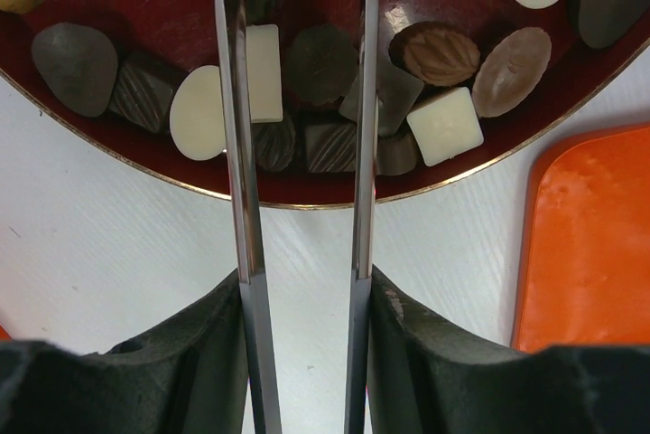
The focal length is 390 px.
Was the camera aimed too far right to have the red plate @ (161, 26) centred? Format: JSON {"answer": "yes"}
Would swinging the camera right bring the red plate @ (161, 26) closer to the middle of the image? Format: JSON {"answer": "no"}
